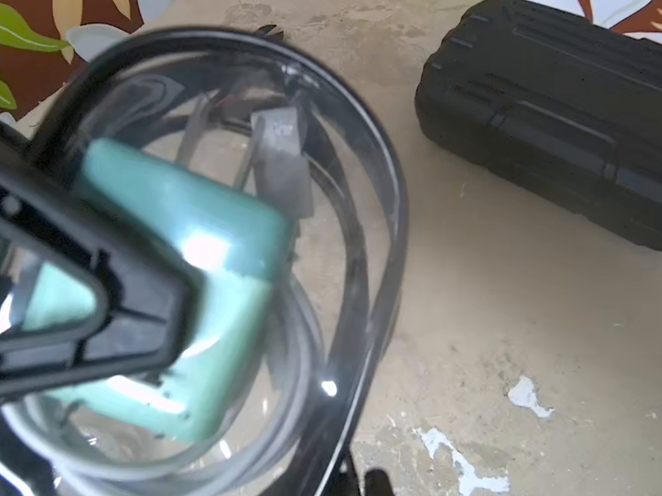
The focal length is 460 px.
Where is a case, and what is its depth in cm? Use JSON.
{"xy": [592, 115], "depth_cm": 34.6}
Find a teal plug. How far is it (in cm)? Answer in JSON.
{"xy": [209, 225], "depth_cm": 8.4}
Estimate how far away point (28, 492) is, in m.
0.083
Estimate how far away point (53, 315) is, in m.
0.080
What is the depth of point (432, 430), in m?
0.326
